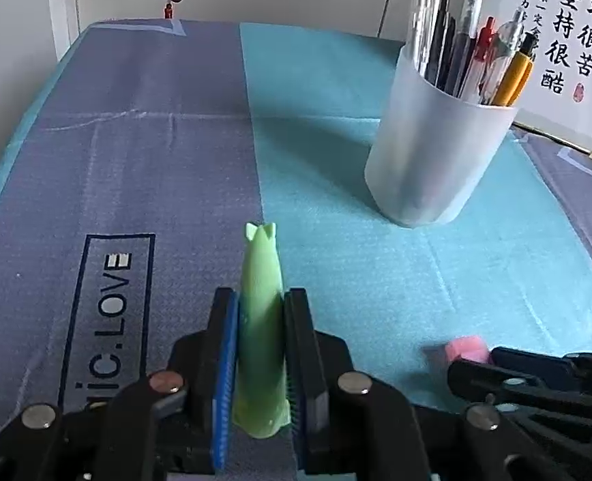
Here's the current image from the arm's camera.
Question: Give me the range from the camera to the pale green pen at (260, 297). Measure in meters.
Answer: 0.12

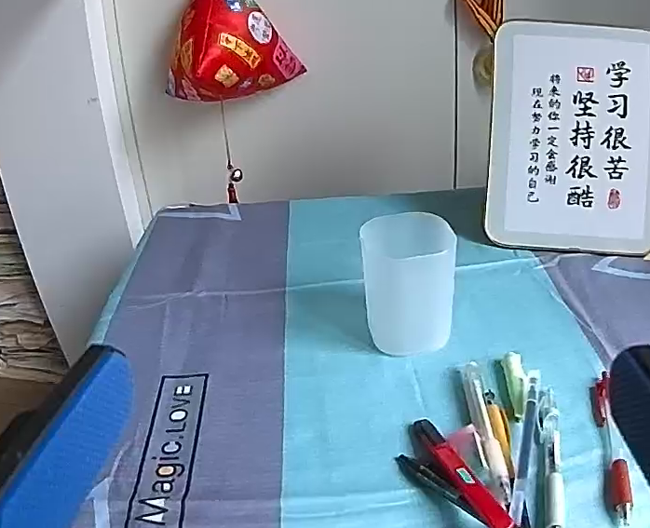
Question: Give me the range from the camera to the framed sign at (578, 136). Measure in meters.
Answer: 0.53

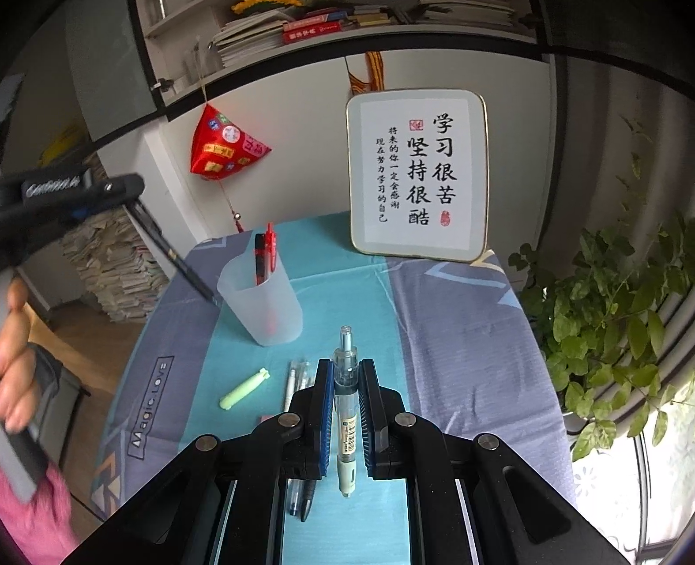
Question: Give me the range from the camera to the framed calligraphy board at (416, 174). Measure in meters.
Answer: 0.33

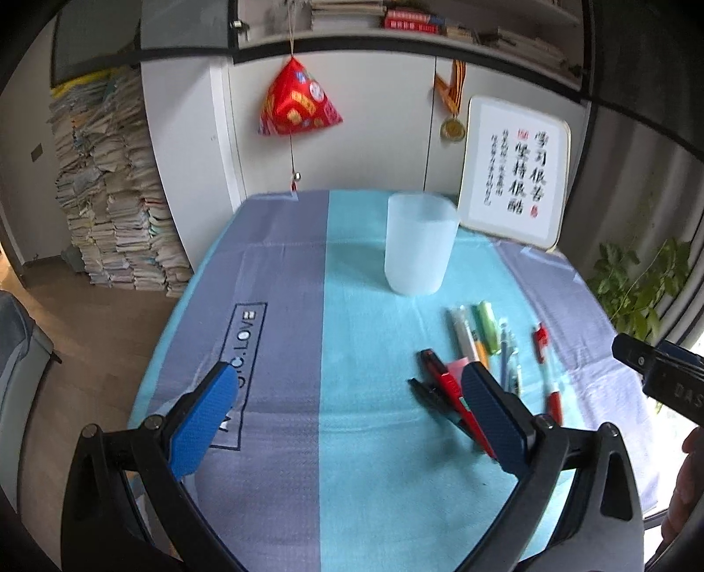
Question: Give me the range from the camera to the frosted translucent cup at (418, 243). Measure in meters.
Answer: 0.25

